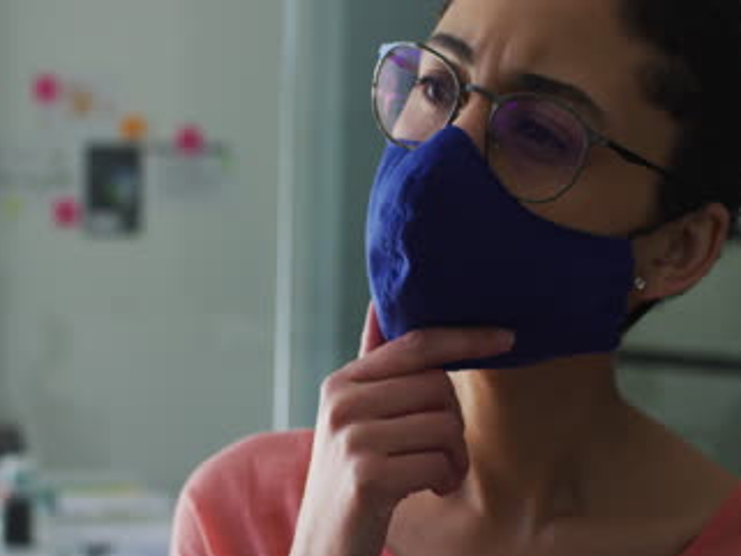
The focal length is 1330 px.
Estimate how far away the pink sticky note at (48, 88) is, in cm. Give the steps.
Edge pixels: (47, 72), (47, 104)
Real size ~ 10.1 cm
Size in pixels = 104 - 72 = 32 px
Depth = focal length * real size / size in pixels = 1330 * 10.1 / 32 = 419.8 cm
